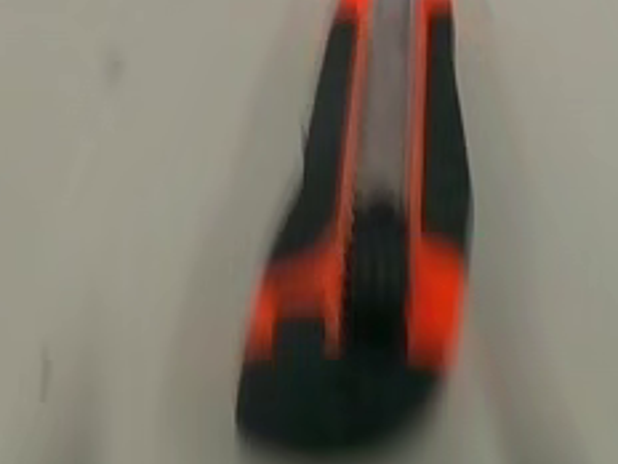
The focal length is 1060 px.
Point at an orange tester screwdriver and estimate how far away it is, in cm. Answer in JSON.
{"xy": [363, 289], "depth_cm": 17.3}
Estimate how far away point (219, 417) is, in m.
0.168
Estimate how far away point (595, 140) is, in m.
0.213
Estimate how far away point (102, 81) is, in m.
0.223
